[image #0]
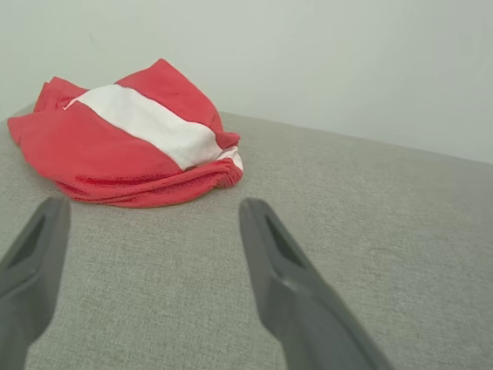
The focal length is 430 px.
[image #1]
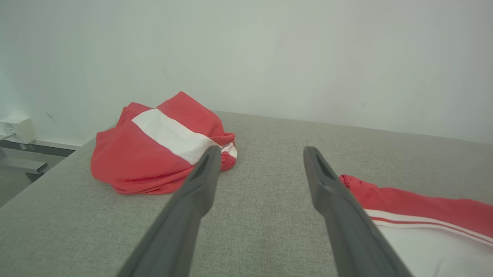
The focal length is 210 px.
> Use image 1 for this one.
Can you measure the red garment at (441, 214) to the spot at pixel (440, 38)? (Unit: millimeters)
523
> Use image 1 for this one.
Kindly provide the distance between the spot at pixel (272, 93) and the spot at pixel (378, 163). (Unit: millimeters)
371
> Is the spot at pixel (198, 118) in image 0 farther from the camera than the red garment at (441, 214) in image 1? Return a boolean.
true
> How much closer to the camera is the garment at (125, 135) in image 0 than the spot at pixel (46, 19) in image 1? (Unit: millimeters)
251
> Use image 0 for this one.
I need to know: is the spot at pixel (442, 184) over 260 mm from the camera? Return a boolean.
true
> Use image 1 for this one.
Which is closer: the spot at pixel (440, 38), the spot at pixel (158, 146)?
spot at pixel (158, 146)
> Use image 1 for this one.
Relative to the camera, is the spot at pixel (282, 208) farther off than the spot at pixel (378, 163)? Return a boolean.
false
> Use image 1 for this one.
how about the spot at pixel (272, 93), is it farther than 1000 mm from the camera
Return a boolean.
false
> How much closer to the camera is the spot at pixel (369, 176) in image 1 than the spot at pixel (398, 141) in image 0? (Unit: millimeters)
475
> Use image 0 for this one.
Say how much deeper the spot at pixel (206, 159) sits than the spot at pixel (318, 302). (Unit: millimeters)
262
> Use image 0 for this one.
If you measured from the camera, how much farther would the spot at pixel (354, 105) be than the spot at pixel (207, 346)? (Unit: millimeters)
489
